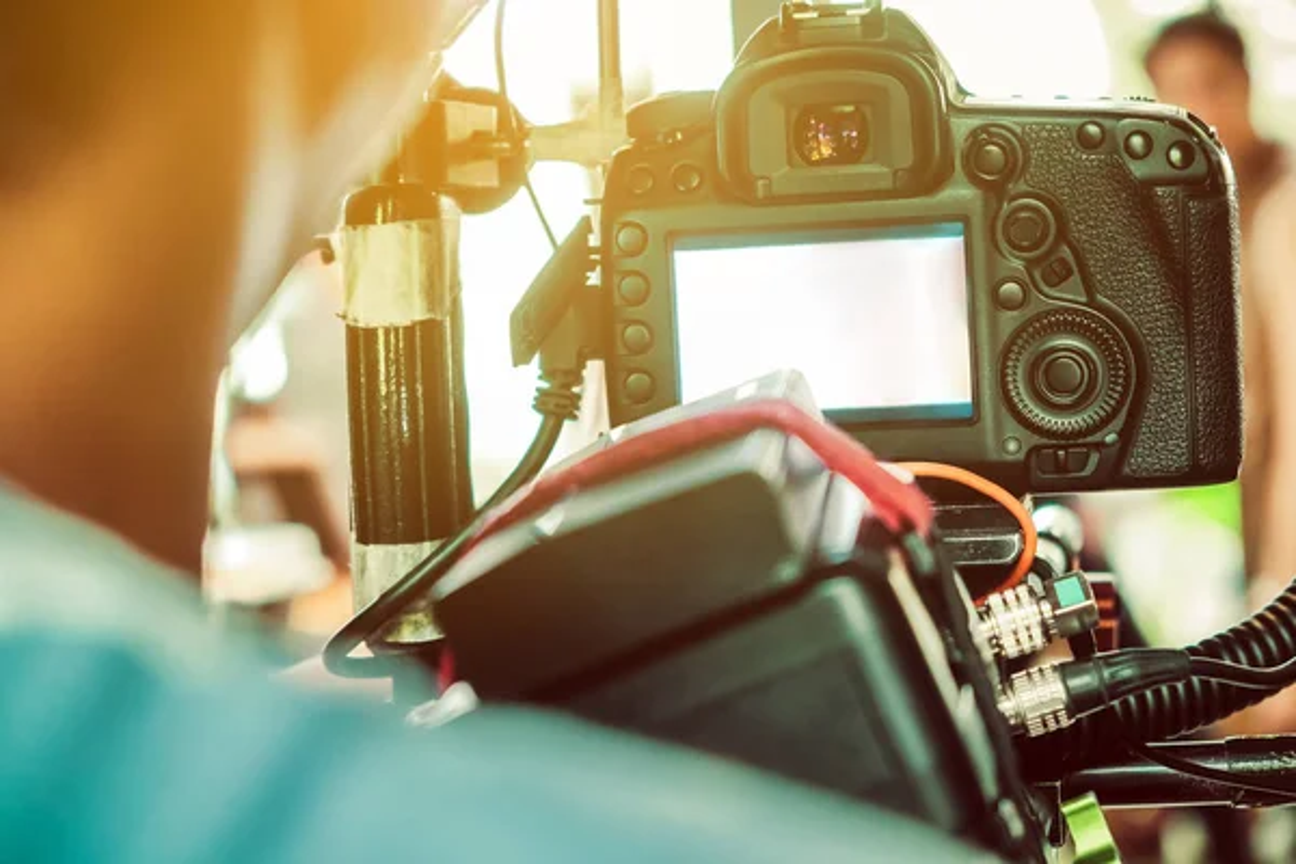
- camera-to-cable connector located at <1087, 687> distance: 16.8 inches.
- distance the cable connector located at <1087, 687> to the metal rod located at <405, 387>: 7.3 inches.
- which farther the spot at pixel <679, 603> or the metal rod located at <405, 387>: The metal rod located at <405, 387>.
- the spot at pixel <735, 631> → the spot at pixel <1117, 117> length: 12.1 inches.
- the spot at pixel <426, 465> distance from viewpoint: 19.9 inches.
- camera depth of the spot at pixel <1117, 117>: 22.7 inches.
